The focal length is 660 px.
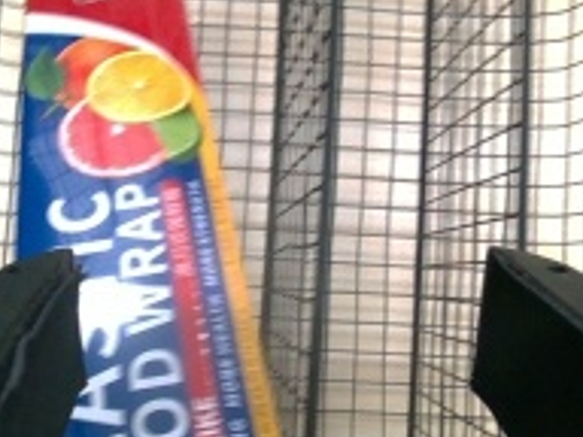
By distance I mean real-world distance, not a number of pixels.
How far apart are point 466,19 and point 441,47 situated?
0.018 m

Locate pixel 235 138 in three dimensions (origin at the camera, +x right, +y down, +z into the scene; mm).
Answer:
(-28, -39, 319)

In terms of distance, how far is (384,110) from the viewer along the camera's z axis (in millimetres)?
331

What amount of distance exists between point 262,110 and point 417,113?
0.249ft

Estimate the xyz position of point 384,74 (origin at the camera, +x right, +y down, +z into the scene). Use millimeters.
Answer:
(44, -70, 333)

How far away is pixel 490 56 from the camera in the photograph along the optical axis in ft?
1.113

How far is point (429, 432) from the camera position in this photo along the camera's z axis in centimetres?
32.1

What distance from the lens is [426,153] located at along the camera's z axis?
1.092ft

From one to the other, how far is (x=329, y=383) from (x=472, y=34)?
0.604 ft

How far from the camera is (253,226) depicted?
317 mm

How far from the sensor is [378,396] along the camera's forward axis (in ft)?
1.057

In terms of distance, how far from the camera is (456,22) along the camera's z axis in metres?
0.338

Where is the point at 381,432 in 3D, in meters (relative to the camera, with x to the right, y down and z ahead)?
(0.043, 0.104, 0.321)

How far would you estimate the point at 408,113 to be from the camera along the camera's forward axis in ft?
1.093

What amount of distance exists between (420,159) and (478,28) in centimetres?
7.0

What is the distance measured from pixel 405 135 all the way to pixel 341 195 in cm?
4.3

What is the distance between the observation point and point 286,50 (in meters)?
0.321

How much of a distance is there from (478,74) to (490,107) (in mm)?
17
